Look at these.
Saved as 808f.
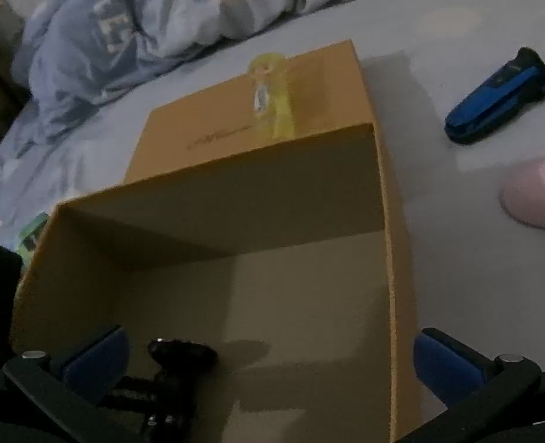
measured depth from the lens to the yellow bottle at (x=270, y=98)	41.4 centimeters
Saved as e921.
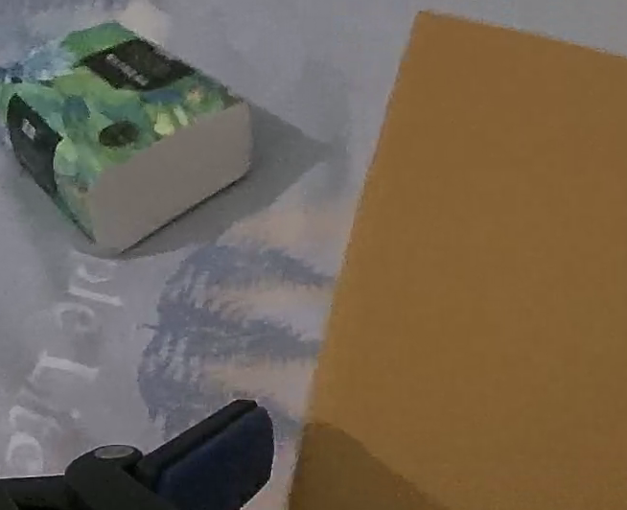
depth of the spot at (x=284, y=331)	30.6 centimeters
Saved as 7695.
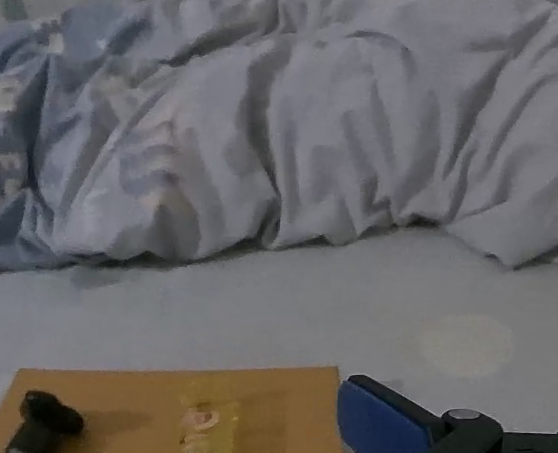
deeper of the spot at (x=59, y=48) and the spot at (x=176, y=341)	the spot at (x=59, y=48)
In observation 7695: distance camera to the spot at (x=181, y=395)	43.8 centimeters
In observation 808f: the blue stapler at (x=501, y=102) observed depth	37.0 centimeters
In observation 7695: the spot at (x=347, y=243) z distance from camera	70.1 centimeters
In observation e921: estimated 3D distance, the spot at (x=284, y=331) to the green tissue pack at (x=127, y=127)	11.8 centimeters
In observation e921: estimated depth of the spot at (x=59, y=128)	32.0 centimeters
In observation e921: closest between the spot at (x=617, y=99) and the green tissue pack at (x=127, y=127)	the spot at (x=617, y=99)
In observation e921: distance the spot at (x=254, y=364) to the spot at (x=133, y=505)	20.7 centimeters
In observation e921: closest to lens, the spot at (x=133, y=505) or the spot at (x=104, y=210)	the spot at (x=133, y=505)
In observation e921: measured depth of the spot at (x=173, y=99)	33.9 centimeters
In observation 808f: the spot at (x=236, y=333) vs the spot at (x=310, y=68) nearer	the spot at (x=236, y=333)
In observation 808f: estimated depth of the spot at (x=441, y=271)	31.3 centimeters
